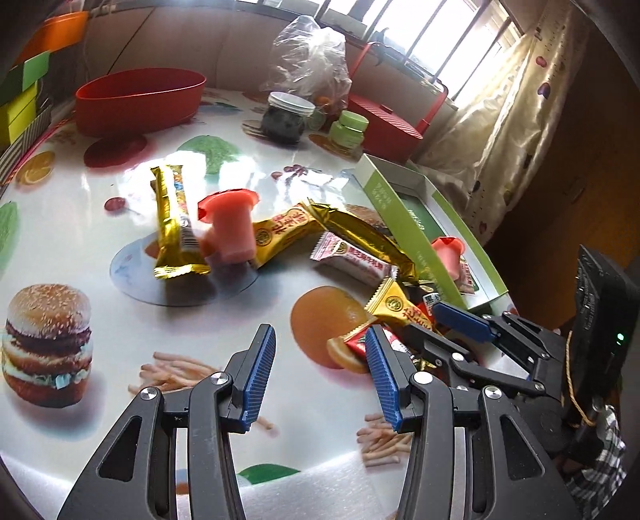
**I wonder if the pink jelly cup at x=229, y=230 is further away from the camera than the green tray at x=404, y=223. Reply YES or NO.**
NO

**I wonder if the red bowl at x=140, y=99 is further away from the camera than the table at x=131, y=309. Reply YES or NO.**
YES

**I wonder if the dark jar at x=285, y=117 is further away from the camera than the red lidded basket at x=385, y=126. Reply YES or NO.**
NO

**I wonder if point x=151, y=123 is further away from the camera than the gold bar at x=173, y=223. Reply YES or NO.**
YES

**I wonder if point x=375, y=181 is further away from the camera than point x=298, y=297. Reply YES or NO.**
YES

**I wonder if point x=197, y=97 is further away from the camera than point x=230, y=309. Reply YES or NO.**
YES

**Looking at this photo, what's the depth of point x=247, y=212? Roughly is fine. Say it as you would aloud.**
Sixteen centimetres

